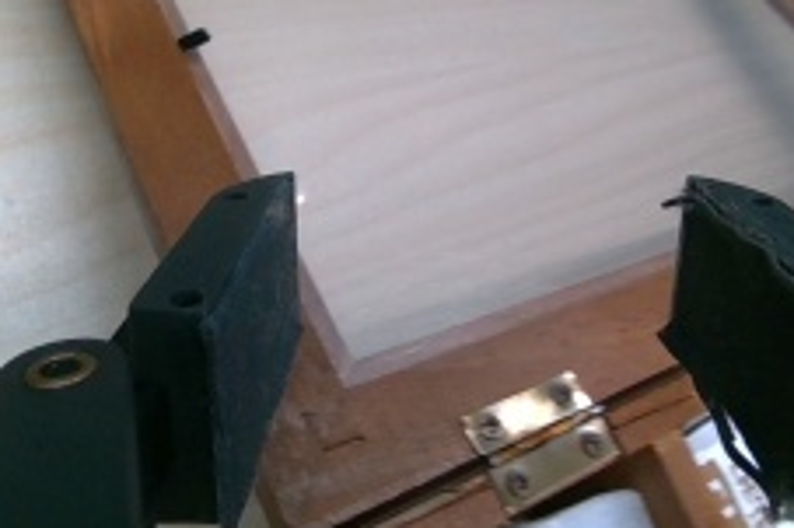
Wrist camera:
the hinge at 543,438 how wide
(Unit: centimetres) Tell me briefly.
Maybe 1.5 cm.
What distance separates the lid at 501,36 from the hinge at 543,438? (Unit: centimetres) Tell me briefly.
Just about 15.3 cm.
